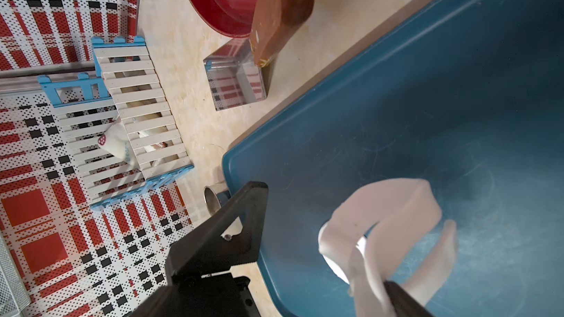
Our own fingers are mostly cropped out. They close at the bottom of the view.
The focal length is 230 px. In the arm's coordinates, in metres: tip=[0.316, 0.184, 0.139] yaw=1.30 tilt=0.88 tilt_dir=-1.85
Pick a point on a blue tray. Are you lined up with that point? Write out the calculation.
Blue tray: pixel (469, 102)
Where the gripper would land if lowered straight down: (332, 256)
Error right in the picture ≈ 0.016 m
Error up in the picture ≈ 0.063 m
Picture right, in the arm's axes = (cos(yaw), sin(yaw)) = (cos(1.30), sin(1.30)) = (0.267, 0.964)
Picture up, in the arm's axes = (-sin(yaw), cos(yaw)) = (-0.964, 0.267)
Move = error right × picture right + error up × picture up = 0.016 × (0.267, 0.964) + 0.063 × (-0.964, 0.267) = (-0.056, 0.032) m
New position = tip + move = (0.316, 0.184) + (-0.056, 0.032) = (0.260, 0.216) m
Length of the move = √((-0.056)² + 0.032²) = 0.064 m
Lined up (within 0.02 m)? 0.064 ≥ 0.02, so no
